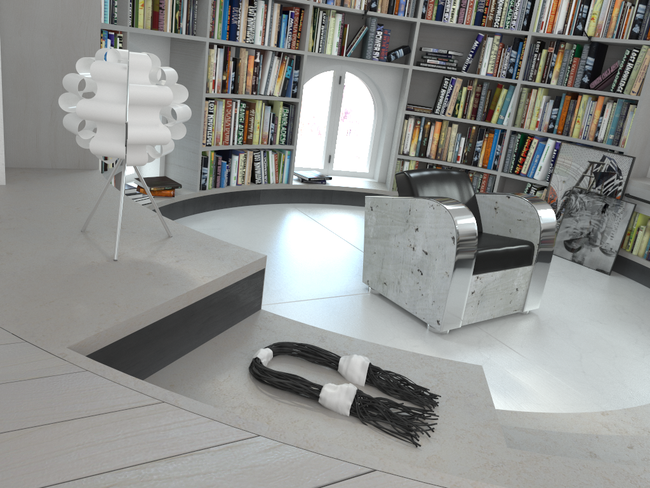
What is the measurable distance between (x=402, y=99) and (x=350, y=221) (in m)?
1.25

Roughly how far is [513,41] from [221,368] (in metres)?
4.18

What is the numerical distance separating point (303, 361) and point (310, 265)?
83.1 inches

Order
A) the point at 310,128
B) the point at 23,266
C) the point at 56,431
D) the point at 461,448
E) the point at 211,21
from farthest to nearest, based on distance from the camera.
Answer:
the point at 310,128 → the point at 211,21 → the point at 23,266 → the point at 461,448 → the point at 56,431

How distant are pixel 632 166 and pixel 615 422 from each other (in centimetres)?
269

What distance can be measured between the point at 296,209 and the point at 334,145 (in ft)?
3.07

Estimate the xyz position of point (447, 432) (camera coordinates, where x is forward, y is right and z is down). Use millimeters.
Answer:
(1236, 268, 451)

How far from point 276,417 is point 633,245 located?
3.80 metres

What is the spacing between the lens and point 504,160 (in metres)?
4.84

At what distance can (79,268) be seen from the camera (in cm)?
139

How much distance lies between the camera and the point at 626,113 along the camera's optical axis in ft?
13.7

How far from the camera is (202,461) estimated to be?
811 millimetres

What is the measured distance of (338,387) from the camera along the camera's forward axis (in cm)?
126

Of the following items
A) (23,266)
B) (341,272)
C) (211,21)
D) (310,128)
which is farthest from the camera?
(310,128)

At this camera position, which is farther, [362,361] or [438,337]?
[438,337]

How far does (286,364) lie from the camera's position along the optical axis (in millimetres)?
1418

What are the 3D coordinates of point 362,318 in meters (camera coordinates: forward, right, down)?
(2.93, 0.20, 0.47)

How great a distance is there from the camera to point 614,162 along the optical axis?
13.7 ft

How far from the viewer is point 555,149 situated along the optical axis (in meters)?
4.57

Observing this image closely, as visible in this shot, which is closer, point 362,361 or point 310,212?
point 362,361

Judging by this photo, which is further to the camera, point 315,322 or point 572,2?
point 572,2

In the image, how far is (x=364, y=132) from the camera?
32.6 meters

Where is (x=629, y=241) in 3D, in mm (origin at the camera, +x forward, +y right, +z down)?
(4177, 2259, 109)
